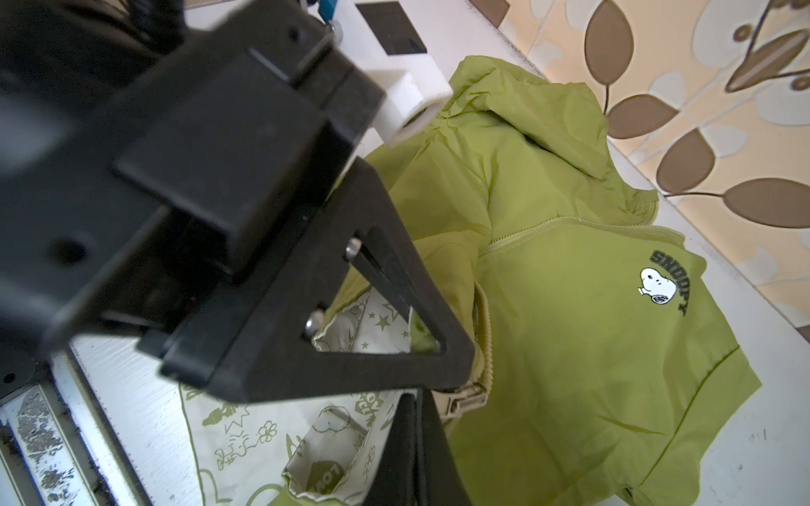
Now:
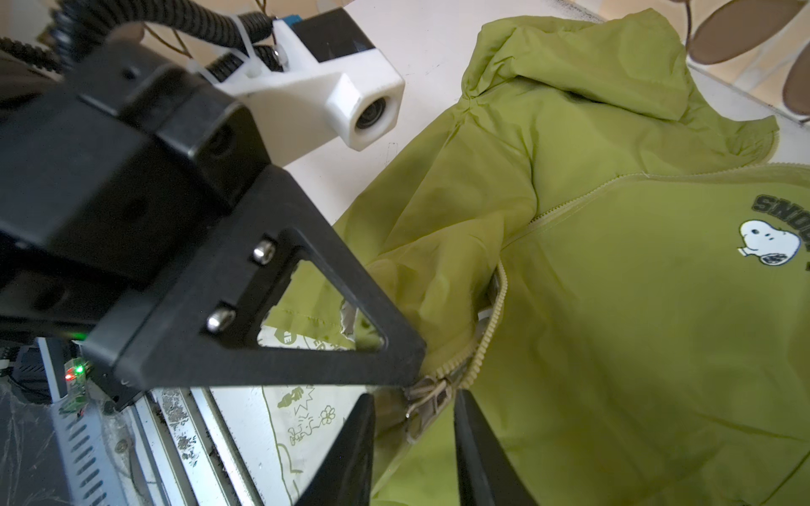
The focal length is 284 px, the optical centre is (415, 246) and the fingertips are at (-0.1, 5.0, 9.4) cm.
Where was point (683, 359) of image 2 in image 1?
[594, 373]
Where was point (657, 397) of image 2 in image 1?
[575, 404]
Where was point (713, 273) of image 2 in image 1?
[620, 305]
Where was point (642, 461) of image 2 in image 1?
[562, 458]
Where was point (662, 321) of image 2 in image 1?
[582, 341]
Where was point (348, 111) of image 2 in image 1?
[406, 110]
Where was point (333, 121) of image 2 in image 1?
[383, 114]
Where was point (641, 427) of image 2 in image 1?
[562, 430]
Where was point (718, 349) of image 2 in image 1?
[619, 366]
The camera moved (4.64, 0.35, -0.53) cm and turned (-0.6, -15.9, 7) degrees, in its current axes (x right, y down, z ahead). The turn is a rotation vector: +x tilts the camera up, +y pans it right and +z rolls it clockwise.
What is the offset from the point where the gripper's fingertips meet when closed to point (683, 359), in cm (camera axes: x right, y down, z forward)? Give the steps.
Same point in image 1: (594, 373)
Lens distortion: small
Corrected for the turn = (594, 373) rotated by (0.6, 15.9, -7) degrees = (750, 369)
Parallax in x = 750 - 683 = 67 px
Pixels from centre = 750 - 415 = 335 px
Depth = (focal length * move right - pixels from centre * move ahead) / parallax = (284 * 4.64 - 335 * (-0.53)) / 67 = (1317.76 - (-177.55)) / 67 = 1495.31 / 67 = 22.3 cm
Right of the camera ~ 21.1 cm
Down from the camera ~ 8.4 cm
Offset = (right, down, depth) - fingertips = (21.1, 8.4, 22.3) - (-0.1, 5.0, 9.4) = (21.2, 3.4, 12.9) cm
Between the fingers? no
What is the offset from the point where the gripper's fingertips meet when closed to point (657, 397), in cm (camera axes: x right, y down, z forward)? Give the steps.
Same point in image 1: (575, 404)
Lens distortion: small
Corrected for the turn = (575, 404) rotated by (0.6, 15.9, -7) degrees = (725, 408)
Parallax in x = 725 - 657 = 68 px
Pixels from centre = 725 - 415 = 310 px
Depth = (focal length * move right - pixels from centre * move ahead) / parallax = (284 * 4.64 - 310 * (-0.53)) / 68 = (1317.76 - (-164.3)) / 68 = 1482.06 / 68 = 21.8 cm
Right of the camera ~ 18.6 cm
Down from the camera ~ 10.9 cm
Offset = (right, down, depth) - fingertips = (18.6, 10.9, 21.8) - (-0.1, 5.0, 9.4) = (18.7, 5.9, 12.4) cm
Between the fingers? no
